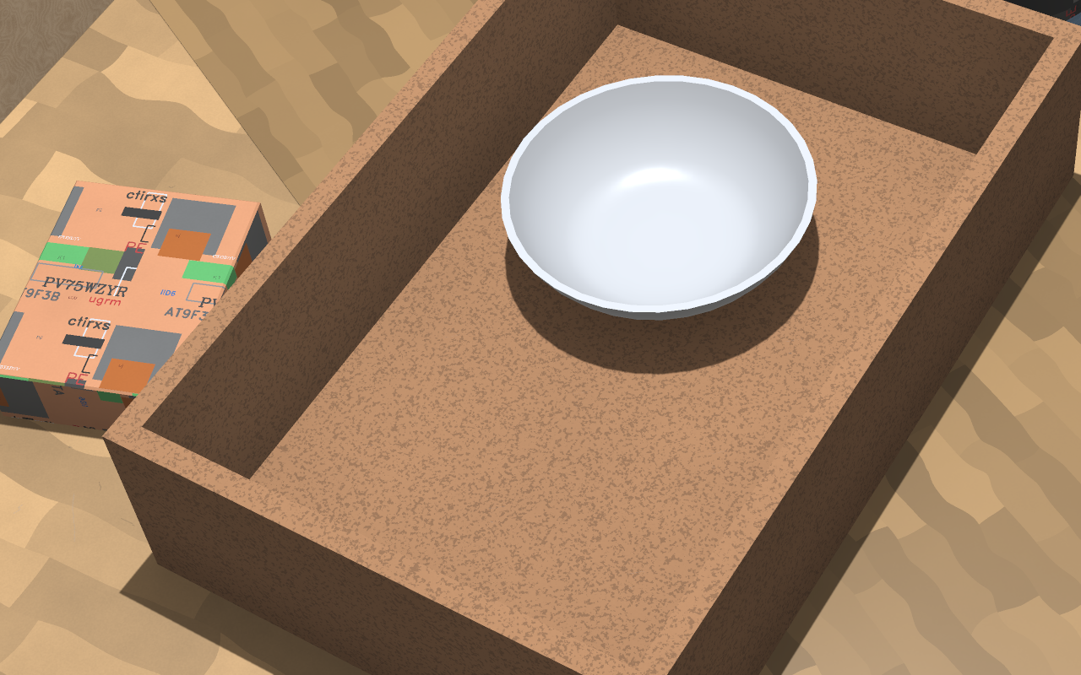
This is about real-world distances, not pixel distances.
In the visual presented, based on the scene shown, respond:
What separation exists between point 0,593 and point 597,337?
226 mm

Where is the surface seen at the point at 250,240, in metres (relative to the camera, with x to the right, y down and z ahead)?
(-0.106, -0.035, 0.852)

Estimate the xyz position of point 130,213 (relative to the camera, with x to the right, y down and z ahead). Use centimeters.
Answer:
(-15.2, -4.6, 85.9)

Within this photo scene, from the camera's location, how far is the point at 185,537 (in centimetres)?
75.9

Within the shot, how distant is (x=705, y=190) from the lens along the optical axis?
0.862 meters

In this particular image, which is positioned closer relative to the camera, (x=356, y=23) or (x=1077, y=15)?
(x=1077, y=15)

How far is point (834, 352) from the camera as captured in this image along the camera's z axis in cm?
81.4

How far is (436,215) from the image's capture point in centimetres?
85.3

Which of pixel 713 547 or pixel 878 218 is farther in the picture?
pixel 878 218

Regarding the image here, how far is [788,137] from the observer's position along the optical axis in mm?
839

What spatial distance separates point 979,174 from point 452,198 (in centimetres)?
20.1

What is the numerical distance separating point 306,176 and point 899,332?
10.53 inches

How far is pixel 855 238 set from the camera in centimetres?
84.5

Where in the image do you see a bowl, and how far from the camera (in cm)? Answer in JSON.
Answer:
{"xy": [659, 196], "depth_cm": 86.2}

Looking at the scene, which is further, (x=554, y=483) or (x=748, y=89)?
(x=748, y=89)

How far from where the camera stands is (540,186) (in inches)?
33.54

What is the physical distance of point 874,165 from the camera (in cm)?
86.6

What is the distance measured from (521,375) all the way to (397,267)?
63 mm
